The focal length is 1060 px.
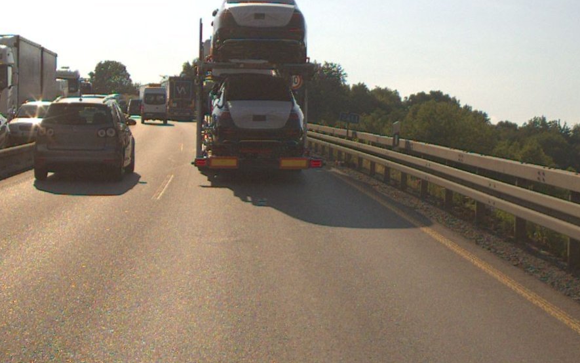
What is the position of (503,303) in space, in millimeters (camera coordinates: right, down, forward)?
(1684, 910, 8458)

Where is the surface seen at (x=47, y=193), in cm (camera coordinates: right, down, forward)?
(-403, 19, 1760)

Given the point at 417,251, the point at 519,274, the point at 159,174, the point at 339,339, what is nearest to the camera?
the point at 339,339

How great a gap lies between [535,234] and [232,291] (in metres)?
5.27

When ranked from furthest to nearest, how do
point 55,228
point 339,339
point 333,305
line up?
point 55,228
point 333,305
point 339,339

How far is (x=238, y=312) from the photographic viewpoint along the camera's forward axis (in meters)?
8.02

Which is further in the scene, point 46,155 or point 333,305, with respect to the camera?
point 46,155

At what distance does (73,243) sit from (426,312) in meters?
4.75

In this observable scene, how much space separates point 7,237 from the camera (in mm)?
12070

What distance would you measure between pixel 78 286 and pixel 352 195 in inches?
392

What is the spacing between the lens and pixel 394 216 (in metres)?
15.0

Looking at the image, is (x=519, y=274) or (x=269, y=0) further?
(x=269, y=0)

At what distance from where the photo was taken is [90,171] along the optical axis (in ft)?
64.9

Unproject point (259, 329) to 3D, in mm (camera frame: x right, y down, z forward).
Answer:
(-212, 981, 7464)

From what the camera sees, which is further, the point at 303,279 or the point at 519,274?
the point at 519,274

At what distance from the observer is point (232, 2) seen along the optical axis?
2049 centimetres

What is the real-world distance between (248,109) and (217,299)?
38.6 ft

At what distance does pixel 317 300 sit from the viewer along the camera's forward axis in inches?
336

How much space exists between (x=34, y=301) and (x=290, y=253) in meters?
3.67

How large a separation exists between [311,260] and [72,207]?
19.3ft

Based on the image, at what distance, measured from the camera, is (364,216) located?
49.3 feet

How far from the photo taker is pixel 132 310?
8.01 m

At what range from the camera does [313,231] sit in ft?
43.0
